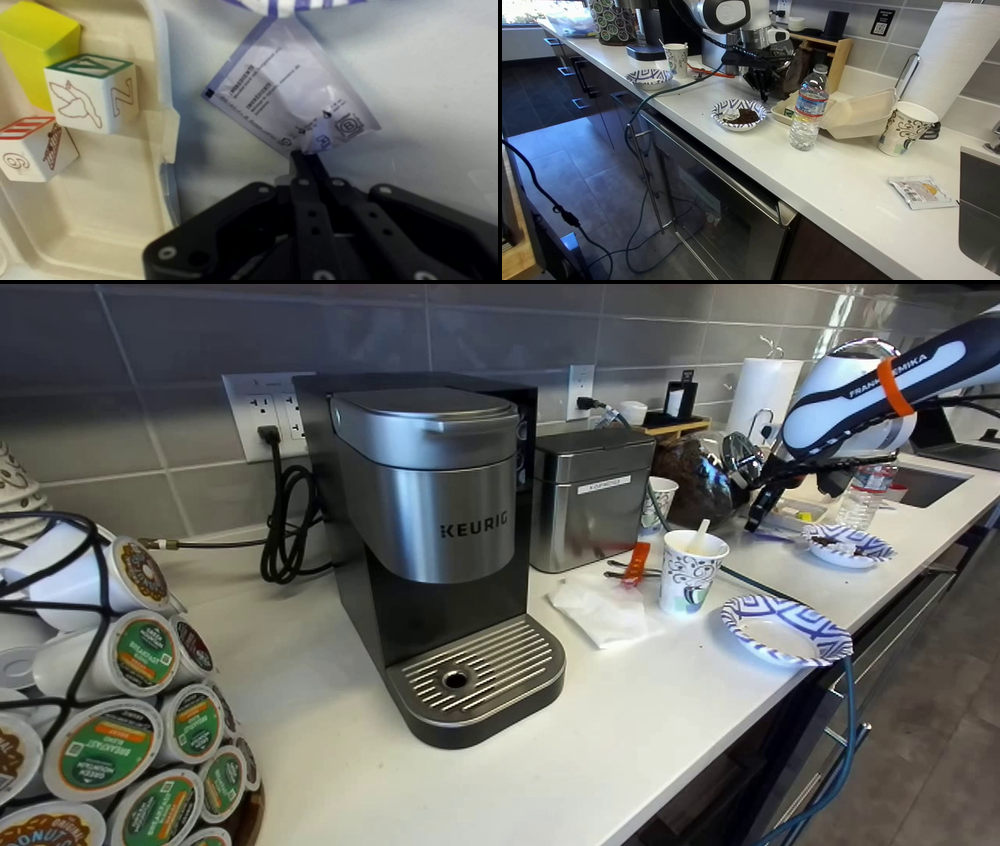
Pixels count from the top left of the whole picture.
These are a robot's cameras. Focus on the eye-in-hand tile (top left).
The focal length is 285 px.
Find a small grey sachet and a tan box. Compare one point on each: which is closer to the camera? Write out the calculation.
Small grey sachet: at (288, 89), depth ≈ 14.8 cm
Tan box: at (105, 202), depth ≈ 22.2 cm
Compare the depths: 14.8 < 22.2
Closer to the camera: small grey sachet
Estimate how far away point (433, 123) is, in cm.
15.3
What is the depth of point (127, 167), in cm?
19.8
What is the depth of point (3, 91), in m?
0.18
